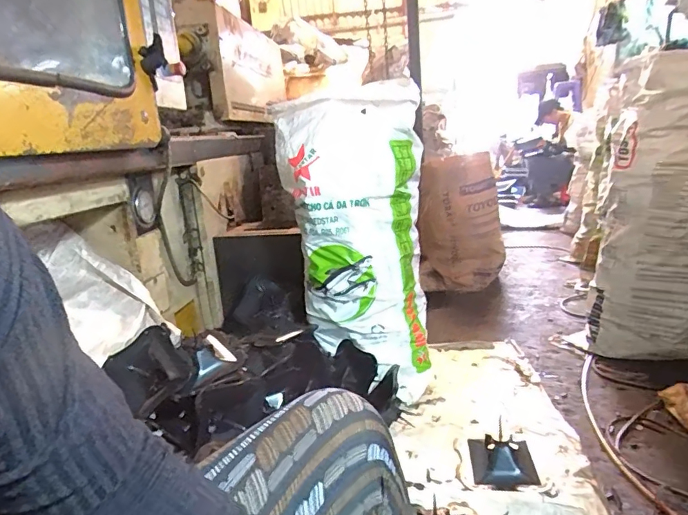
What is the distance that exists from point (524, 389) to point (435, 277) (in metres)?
0.801

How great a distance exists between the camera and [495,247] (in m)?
2.187

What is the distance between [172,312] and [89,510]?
1.236 m

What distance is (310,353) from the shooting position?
1254 millimetres

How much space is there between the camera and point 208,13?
6.849ft

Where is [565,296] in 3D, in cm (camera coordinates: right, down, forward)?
(97.6, 17.2, 206.4)

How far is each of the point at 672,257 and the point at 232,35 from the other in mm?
2080

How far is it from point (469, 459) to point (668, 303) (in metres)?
0.794

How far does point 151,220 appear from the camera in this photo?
1451mm

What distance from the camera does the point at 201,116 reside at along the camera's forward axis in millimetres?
2081

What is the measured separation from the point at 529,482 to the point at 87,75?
1274 millimetres

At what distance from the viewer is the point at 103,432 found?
11.71 inches

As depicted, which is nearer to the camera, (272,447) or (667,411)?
(272,447)

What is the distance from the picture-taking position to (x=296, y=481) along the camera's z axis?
415 mm

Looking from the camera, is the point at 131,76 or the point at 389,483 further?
the point at 131,76

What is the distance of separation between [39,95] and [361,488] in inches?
35.33

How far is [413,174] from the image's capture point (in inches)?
51.27

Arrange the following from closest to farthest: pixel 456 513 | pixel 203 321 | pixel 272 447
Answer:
pixel 272 447, pixel 456 513, pixel 203 321

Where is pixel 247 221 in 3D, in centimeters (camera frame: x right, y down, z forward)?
(-40.6, -15.0, 196.0)

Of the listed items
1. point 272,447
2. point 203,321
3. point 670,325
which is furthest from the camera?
point 203,321

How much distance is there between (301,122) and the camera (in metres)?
1.284

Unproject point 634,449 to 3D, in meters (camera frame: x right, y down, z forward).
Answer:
(0.672, 0.444, 1.084)

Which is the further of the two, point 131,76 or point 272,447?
point 131,76
